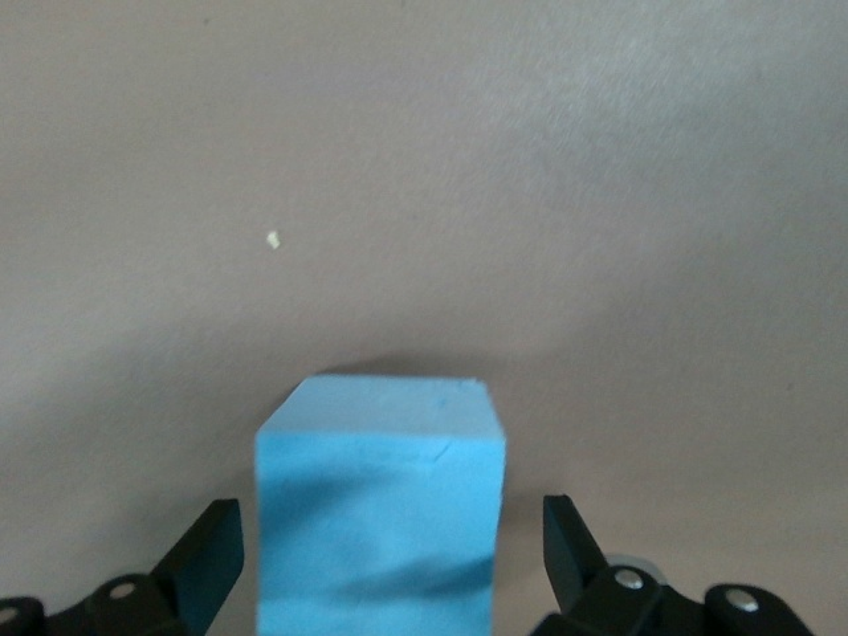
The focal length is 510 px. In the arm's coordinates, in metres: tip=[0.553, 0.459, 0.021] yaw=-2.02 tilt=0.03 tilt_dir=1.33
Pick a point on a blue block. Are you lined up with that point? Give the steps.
Blue block: pixel (380, 509)
Where the gripper would land: (393, 506)
Error right in the image ≈ 0.000 m
Error up in the image ≈ 0.020 m
Image right, in the arm's axes = (cos(yaw), sin(yaw)) = (cos(-2.02), sin(-2.02)) = (-0.434, -0.901)
Image up, in the arm's axes = (-sin(yaw), cos(yaw)) = (0.901, -0.434)
Move = error right × image right + error up × image up = 0.000 × (-0.434, -0.901) + 0.020 × (0.901, -0.434) = (0.018, -0.009) m
New position = tip + move = (0.553, 0.459) + (0.018, -0.009) = (0.571, 0.450) m
Distance to move = √(0.018² + (-0.009)²) = 0.02012 m
Lined up (within 0.02 m)? 0.02012 ≥ 0.02, so no
